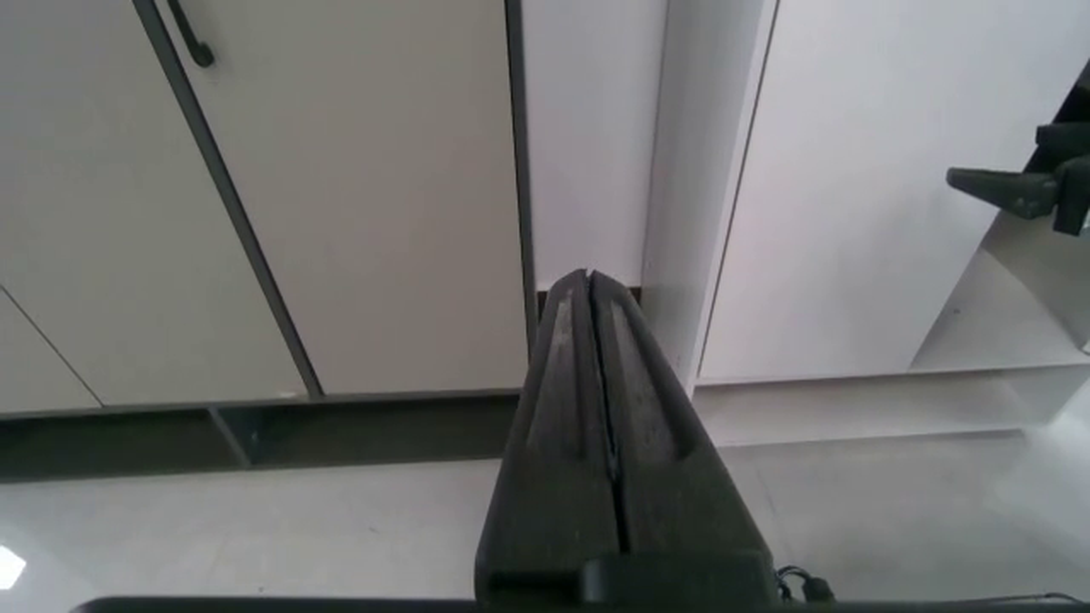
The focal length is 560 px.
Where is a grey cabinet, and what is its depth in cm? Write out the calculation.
Location: (377, 188)
Edge pixels: (241, 200), (514, 183)
Size in pixels = √((514 − 241)² + (200 − 183)²) = 274 px
Actual size ≈ 18.9 cm
Depth = focal length × actual size ÷ size in pixels = 560 × 18.9 ÷ 274 = 38.6 cm
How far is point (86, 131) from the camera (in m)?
0.346
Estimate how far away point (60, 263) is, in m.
0.405
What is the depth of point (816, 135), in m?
0.357
